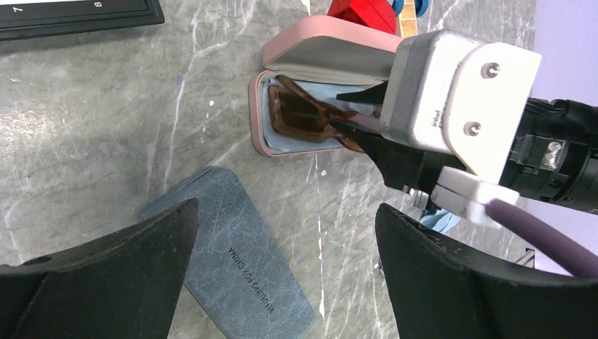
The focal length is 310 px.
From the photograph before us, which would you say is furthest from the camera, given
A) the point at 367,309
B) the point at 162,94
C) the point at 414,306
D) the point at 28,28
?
the point at 367,309

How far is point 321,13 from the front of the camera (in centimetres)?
28.9

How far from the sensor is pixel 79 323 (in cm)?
7.0

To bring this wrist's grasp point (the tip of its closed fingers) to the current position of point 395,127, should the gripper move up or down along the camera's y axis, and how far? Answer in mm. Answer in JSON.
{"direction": "up", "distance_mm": 34}

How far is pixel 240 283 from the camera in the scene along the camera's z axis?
0.218 meters

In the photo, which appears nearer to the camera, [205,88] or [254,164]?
[205,88]

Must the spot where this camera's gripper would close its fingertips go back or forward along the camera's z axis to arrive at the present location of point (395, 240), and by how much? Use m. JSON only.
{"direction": "back", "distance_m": 0.031}

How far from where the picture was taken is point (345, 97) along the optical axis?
0.823 feet

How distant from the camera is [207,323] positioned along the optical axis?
241 mm

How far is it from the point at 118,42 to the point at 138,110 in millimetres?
44

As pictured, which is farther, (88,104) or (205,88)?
(205,88)

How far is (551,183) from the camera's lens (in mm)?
162

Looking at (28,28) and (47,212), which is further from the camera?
(47,212)

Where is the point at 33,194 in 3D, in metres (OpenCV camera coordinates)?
(-0.153, 0.013, 0.173)

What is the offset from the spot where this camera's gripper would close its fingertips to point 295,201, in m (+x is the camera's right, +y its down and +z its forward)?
(0.003, 0.011, 0.136)

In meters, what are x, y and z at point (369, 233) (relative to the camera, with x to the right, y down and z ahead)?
(0.083, 0.072, 0.352)

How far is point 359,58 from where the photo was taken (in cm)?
23.4

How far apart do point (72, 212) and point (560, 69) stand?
2.751ft

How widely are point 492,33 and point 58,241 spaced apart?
0.635 meters

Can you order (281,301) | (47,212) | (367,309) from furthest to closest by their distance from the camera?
1. (367,309)
2. (281,301)
3. (47,212)

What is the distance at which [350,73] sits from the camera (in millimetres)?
272

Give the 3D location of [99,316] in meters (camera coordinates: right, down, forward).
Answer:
(-0.050, 0.037, 0.076)

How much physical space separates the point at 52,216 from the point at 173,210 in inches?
4.35

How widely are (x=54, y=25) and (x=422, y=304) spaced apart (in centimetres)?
21.6

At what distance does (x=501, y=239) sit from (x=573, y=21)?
45.4 cm

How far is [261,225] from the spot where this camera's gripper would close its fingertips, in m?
0.082

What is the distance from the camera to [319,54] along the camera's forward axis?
21.7 cm
